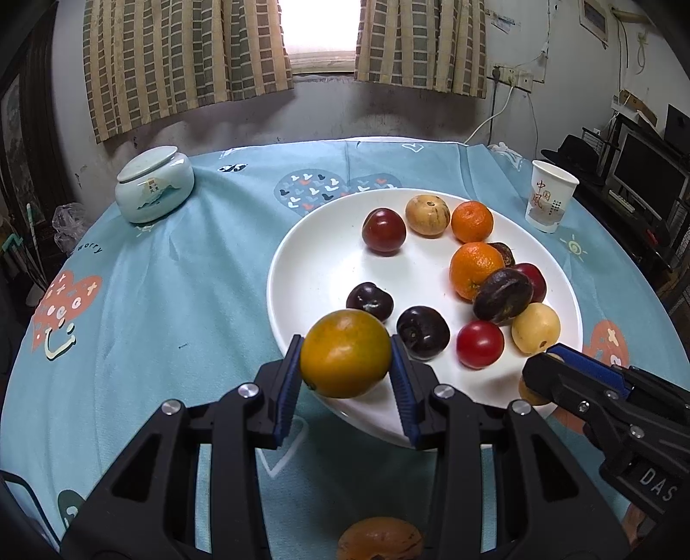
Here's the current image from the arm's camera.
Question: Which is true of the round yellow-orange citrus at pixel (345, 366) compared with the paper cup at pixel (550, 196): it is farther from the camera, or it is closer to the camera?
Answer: closer

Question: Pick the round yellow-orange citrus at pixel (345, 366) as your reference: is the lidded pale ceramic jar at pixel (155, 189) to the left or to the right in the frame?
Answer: left

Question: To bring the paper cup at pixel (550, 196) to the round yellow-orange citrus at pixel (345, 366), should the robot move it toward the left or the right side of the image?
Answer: left

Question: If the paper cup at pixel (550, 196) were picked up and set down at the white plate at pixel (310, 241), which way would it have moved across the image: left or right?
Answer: left

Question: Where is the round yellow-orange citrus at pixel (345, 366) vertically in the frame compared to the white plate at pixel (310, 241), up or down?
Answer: down

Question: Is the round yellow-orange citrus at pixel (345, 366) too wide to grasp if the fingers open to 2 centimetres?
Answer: yes

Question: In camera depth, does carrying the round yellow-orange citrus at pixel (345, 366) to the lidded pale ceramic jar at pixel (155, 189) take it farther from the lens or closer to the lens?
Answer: farther

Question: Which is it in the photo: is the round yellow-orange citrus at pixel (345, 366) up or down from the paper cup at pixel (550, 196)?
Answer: down

